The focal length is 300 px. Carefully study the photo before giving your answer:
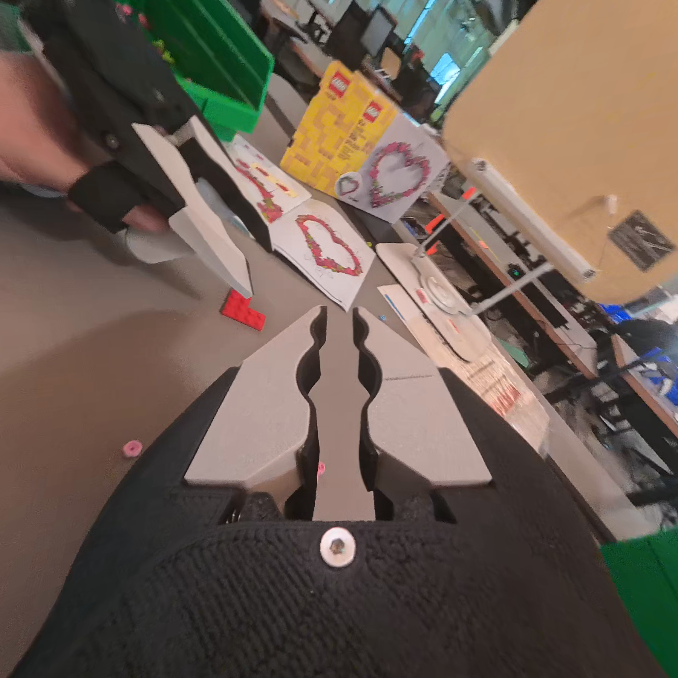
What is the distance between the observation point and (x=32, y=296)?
16.5 cm

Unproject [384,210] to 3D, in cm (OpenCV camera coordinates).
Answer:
(8.1, -23.1, 53.9)

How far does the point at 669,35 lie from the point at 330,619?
55.9 cm

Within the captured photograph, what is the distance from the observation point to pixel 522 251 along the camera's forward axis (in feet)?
8.33

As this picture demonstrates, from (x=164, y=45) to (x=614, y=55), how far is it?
1.830ft

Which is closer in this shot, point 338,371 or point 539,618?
point 539,618

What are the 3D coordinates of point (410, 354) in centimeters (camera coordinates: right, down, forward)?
(2.4, 0.5, 10.2)

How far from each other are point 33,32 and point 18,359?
5.60 inches

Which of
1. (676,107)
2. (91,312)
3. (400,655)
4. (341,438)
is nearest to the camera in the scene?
(400,655)

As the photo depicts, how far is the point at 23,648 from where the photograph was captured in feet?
0.34

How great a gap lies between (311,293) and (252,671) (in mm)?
286

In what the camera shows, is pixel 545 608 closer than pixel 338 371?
Yes

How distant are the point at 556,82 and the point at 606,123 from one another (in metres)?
0.07

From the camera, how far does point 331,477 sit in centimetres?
20.7

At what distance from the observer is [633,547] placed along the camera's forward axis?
0.32 metres

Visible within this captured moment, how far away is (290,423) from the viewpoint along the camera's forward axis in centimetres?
7.7

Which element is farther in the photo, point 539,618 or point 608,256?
point 608,256

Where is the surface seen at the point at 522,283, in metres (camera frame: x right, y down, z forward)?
(0.273, -0.082, 0.449)

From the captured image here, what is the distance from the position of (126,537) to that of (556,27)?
0.54 m

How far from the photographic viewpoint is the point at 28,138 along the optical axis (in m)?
0.14

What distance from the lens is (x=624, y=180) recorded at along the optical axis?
35.3 centimetres

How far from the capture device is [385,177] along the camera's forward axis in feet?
1.57

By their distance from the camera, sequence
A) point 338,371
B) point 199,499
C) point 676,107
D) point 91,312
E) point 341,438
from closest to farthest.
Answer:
point 199,499 < point 91,312 < point 341,438 < point 338,371 < point 676,107
